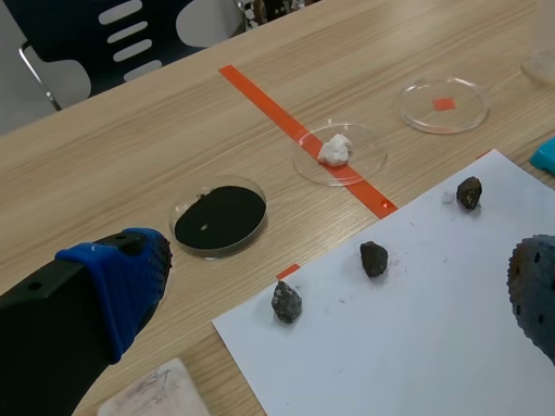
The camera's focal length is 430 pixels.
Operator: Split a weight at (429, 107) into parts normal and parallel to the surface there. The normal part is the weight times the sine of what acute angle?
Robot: 90°.
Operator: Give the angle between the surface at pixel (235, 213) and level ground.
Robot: 3°.
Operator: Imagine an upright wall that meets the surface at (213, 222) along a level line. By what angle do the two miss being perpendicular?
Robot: 3°.
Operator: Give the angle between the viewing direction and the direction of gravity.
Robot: 44°.
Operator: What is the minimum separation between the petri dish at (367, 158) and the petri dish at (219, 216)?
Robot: 4.3 cm.
